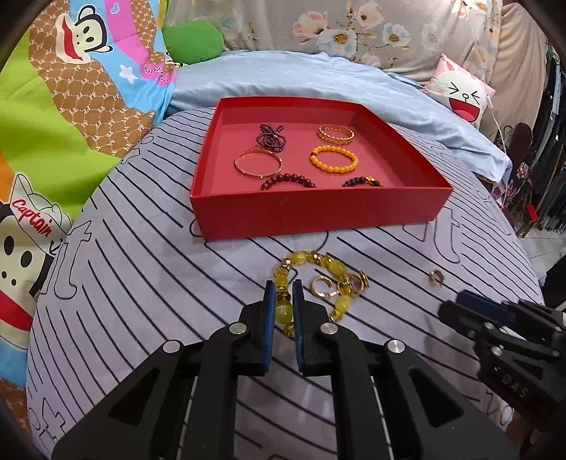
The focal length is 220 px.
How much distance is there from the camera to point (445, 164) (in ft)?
1.045

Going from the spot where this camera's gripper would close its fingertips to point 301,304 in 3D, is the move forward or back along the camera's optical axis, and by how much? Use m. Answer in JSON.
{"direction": "back", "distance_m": 0.036}

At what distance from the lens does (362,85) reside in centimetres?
53.0

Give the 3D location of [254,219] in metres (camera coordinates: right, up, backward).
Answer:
(-0.021, 0.008, -0.159)

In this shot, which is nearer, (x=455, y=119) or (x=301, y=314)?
(x=301, y=314)

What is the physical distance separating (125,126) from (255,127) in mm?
266

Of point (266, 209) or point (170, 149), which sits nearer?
point (266, 209)

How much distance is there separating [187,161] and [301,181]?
14.5cm

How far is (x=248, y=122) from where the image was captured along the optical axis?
320 mm

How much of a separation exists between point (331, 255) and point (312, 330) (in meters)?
0.102

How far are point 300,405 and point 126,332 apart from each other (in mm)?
129

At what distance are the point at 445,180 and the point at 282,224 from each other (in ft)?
0.582

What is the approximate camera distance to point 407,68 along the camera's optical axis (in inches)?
33.36

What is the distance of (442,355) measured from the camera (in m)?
0.117

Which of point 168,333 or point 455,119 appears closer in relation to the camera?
point 168,333

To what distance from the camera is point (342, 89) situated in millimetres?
442

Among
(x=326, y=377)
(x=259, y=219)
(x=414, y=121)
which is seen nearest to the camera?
(x=326, y=377)

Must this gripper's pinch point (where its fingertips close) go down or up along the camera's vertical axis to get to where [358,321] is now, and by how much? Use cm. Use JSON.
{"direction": "down", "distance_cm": 3.1}

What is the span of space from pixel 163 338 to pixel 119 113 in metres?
0.436

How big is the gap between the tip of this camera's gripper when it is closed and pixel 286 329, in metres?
0.030

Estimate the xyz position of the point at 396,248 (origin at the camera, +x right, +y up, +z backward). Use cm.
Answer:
(10.5, -1.7, -18.3)

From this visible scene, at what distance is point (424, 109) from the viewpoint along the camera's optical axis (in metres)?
0.503

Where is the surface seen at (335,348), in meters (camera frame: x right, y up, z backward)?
(0.018, -0.041, -0.066)

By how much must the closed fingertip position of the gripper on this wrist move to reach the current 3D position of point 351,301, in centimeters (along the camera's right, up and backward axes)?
(5.1, -1.8, -1.9)

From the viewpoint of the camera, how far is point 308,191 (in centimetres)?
14.4

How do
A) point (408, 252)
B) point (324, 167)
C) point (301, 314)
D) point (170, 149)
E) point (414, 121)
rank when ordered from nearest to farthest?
point (301, 314) < point (408, 252) < point (324, 167) < point (170, 149) < point (414, 121)

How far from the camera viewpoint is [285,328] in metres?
0.132
